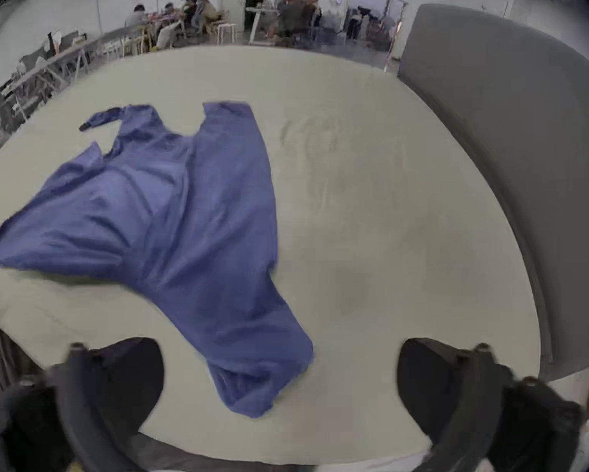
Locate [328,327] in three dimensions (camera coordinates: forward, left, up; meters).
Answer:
(0.204, -0.035, -0.091)

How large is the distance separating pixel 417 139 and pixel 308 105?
290 mm

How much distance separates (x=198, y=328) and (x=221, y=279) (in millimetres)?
55

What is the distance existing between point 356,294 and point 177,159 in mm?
315

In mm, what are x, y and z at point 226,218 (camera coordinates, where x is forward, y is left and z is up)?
(243, 79, 20)

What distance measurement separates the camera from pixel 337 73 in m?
0.709

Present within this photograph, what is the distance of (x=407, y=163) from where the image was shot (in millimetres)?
392

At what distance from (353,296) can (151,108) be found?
0.533m

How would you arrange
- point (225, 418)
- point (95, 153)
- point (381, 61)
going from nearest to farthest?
point (225, 418)
point (95, 153)
point (381, 61)

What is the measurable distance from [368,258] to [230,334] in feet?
0.582

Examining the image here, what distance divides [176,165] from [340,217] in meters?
0.246

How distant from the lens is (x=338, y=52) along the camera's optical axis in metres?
3.547

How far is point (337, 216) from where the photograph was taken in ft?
0.929

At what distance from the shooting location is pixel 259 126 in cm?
37.8

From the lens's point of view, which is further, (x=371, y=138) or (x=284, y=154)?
(x=371, y=138)

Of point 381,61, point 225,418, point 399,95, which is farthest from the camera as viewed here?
point 381,61

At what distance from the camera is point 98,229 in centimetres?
20.6

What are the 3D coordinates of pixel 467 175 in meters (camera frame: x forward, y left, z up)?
(0.430, -0.442, 0.151)

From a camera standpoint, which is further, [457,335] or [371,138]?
[371,138]

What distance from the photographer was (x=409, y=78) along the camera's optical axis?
2.667 feet

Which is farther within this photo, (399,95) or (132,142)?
(399,95)

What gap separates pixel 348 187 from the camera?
319 mm

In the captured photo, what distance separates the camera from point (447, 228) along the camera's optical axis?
30.9cm
